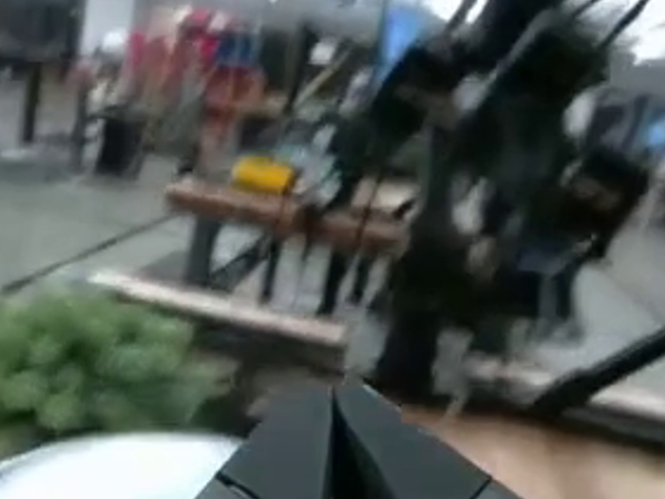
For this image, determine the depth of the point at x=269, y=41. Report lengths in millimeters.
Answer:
4789mm.
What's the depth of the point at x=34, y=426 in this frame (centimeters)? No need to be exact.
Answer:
It's about 38cm away.
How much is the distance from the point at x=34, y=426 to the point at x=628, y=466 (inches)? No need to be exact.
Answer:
Best guess: 22in.
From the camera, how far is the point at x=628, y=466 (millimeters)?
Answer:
Its depth is about 722mm.
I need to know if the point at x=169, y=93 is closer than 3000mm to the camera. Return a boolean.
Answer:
False
